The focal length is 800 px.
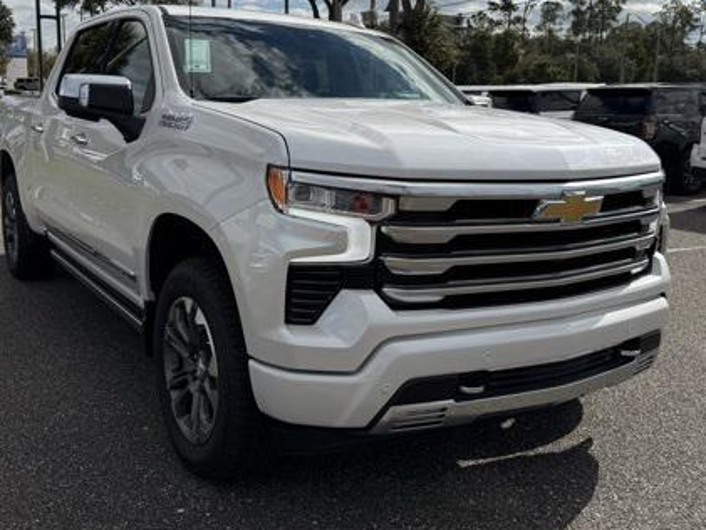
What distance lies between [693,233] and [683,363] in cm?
493

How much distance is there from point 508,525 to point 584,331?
0.75 metres

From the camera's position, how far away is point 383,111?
11.2ft

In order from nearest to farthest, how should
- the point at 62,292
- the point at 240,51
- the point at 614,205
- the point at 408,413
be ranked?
the point at 408,413, the point at 614,205, the point at 240,51, the point at 62,292

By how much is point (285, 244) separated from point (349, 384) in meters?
0.47

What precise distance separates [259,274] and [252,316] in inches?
5.6

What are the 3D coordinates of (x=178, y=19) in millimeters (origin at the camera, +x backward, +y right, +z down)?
(-3922, -865, -1219)

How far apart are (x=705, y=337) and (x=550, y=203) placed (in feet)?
9.71

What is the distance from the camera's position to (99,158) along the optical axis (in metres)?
3.98

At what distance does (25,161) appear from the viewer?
5537 mm

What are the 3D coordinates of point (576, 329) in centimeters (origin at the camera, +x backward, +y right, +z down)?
(-277, 77, 22)

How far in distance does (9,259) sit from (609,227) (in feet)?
16.4

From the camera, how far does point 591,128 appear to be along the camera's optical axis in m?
3.39

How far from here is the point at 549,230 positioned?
2726mm

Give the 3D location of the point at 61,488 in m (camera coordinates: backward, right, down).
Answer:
(-3.09, -1.10, 0.84)

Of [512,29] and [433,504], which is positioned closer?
[433,504]

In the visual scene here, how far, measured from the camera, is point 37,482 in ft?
10.3

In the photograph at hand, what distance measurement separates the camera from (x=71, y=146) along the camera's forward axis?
14.8 ft

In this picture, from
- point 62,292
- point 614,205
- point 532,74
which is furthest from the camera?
point 532,74

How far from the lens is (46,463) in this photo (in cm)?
328

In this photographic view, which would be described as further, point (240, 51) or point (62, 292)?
point (62, 292)

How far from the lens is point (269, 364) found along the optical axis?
2.57 meters

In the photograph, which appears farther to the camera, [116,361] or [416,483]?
[116,361]
